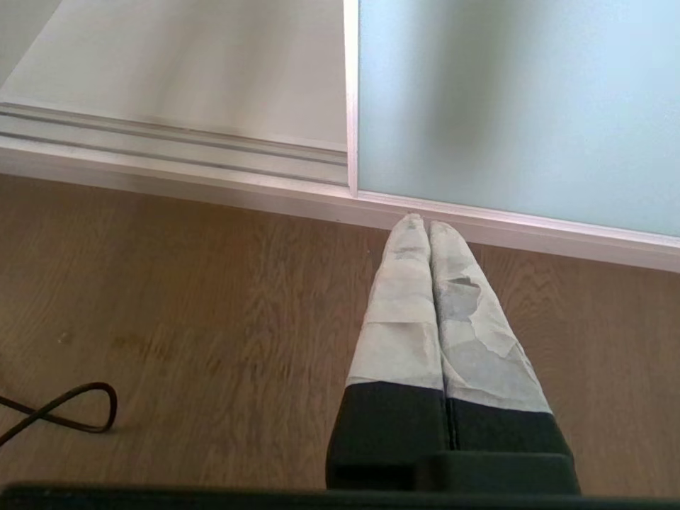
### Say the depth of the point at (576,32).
412 millimeters

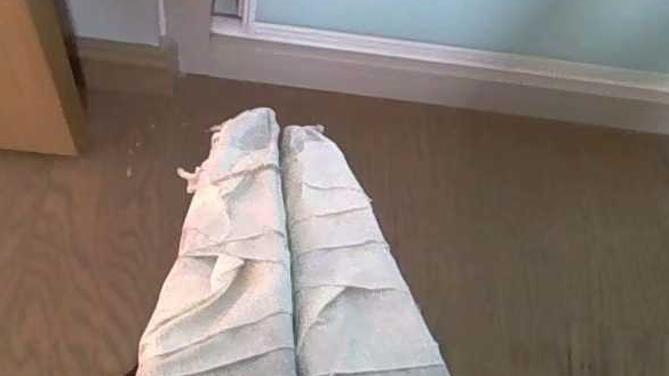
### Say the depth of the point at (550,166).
855 millimeters

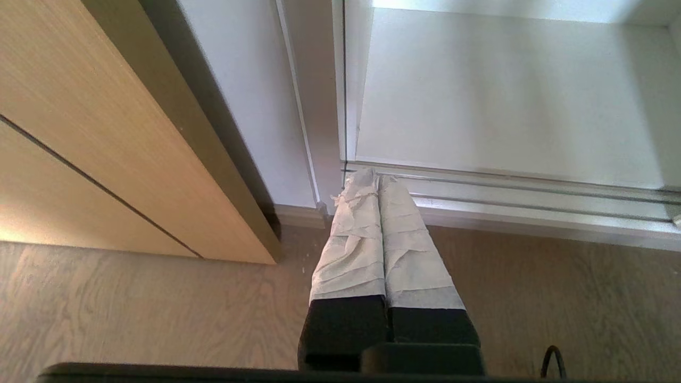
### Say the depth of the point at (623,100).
812 millimeters

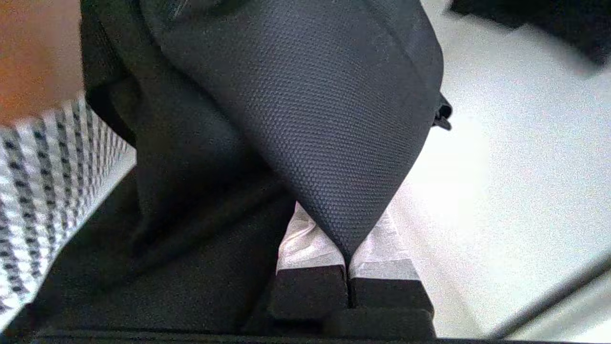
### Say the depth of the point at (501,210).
602 millimeters

